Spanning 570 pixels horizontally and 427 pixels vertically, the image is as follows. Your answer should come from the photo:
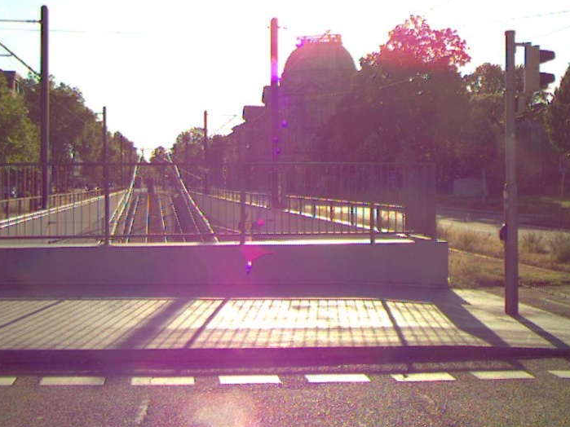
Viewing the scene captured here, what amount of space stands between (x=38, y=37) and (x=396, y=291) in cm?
2009

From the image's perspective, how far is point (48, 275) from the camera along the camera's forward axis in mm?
11327

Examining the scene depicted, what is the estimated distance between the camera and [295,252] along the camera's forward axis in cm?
1198

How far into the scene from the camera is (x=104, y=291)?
9841 mm

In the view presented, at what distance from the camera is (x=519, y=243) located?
59.3 ft

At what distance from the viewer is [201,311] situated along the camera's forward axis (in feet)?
27.3

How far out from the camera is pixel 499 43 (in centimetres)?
966

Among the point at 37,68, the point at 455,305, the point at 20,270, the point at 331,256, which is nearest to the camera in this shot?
the point at 455,305

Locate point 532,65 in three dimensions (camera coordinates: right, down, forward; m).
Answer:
(2.99, -1.73, 9.71)

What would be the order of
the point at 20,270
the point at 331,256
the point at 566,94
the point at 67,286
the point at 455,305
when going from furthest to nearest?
the point at 566,94 > the point at 331,256 > the point at 20,270 > the point at 67,286 > the point at 455,305

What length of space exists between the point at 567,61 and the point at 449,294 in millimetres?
32863

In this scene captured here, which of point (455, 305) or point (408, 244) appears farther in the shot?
point (408, 244)

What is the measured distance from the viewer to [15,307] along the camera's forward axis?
27.7 ft

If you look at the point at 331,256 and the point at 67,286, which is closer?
the point at 67,286

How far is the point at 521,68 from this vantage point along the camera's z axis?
9710 mm

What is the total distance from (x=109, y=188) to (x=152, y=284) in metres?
2.00

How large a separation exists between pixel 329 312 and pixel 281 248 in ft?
10.9

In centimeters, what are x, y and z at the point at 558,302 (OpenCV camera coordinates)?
(348, 109, 1035)

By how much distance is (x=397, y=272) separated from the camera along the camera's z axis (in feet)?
40.2

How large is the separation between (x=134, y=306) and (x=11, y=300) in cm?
145

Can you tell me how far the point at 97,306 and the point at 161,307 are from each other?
68 cm

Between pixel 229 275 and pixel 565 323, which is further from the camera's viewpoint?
pixel 229 275

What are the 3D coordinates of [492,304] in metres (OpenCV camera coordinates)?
(2.51, 1.06, 9.86)
